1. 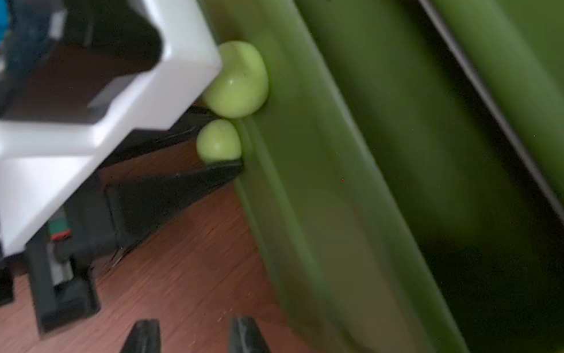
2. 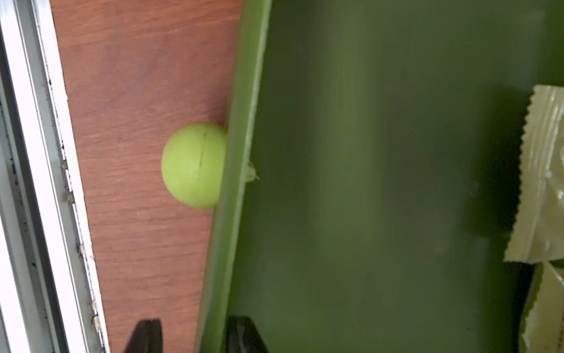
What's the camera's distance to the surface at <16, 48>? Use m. 0.133
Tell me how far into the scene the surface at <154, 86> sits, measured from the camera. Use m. 0.137
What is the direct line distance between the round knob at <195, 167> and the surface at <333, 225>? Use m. 0.064
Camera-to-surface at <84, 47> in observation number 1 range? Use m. 0.059
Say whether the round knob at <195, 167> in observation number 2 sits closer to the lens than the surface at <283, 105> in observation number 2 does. yep
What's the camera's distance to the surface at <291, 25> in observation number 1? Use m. 0.093
